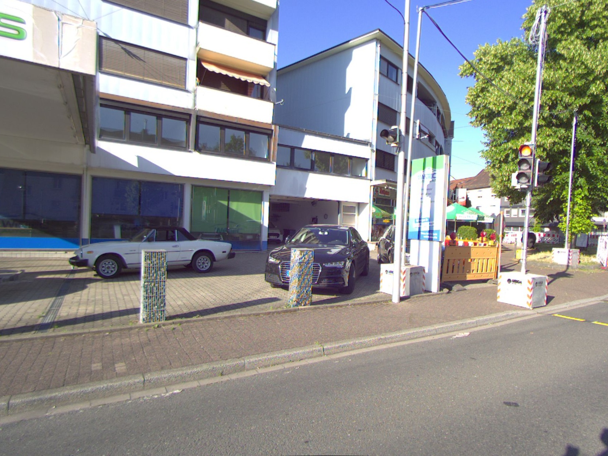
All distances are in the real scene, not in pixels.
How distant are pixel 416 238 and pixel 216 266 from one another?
6.15m

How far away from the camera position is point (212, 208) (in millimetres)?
17329

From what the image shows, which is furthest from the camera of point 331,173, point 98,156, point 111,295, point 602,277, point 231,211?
point 331,173

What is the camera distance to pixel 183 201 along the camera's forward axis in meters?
16.7

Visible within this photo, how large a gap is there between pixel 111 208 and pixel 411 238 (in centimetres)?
1213

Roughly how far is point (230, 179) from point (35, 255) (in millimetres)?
7718

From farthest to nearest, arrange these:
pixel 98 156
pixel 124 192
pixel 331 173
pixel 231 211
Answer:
1. pixel 331 173
2. pixel 231 211
3. pixel 124 192
4. pixel 98 156

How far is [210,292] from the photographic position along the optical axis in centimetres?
753

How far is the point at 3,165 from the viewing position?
1387 centimetres

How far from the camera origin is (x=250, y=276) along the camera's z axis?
968cm

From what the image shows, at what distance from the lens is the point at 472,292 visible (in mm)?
8416

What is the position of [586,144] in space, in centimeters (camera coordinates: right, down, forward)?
(1206, -340, 1518)

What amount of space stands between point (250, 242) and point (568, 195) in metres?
14.7

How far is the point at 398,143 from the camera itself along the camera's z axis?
728 cm

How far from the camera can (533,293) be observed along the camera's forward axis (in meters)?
7.50

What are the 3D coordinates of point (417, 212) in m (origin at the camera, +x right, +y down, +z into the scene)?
(2.73, -0.36, 8.79)

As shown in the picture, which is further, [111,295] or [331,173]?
[331,173]

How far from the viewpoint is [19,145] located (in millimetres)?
13455

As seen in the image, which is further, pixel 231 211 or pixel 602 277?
pixel 231 211

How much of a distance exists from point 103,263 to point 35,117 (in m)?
4.60

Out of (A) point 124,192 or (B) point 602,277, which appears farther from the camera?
(A) point 124,192

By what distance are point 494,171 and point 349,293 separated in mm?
11564

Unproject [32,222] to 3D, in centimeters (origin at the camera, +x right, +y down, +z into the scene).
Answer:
(-977, -18, 1425)
